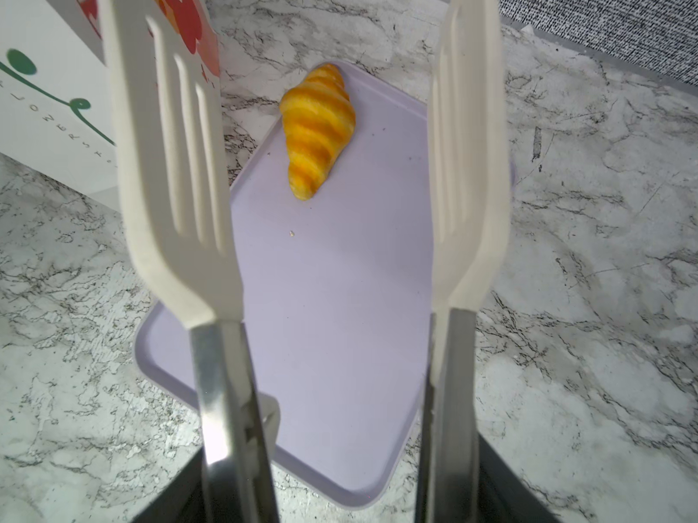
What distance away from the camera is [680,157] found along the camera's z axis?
360 millimetres

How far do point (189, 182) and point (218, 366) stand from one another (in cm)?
4.5

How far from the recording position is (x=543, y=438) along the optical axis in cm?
29.4

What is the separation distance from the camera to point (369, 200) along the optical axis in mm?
324

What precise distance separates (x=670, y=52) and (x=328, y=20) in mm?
446

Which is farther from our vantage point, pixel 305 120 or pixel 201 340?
pixel 305 120

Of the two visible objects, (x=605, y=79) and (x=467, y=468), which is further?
(x=605, y=79)

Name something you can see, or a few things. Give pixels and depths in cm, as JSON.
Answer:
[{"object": "croissant", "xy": [318, 131], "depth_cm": 29.2}, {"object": "tray", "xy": [331, 317], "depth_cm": 30.1}]

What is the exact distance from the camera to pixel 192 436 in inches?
10.96

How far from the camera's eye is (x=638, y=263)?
33.1 cm

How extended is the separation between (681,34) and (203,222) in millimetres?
591

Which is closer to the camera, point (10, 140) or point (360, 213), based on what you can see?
point (10, 140)

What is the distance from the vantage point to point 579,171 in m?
0.35

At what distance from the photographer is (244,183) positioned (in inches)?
12.60

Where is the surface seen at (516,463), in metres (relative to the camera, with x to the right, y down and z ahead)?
(0.161, 0.181, 0.288)

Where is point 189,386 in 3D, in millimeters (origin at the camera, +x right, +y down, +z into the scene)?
(-152, 111, 283)

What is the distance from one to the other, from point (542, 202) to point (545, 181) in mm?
26

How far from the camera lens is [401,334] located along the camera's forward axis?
0.986 feet
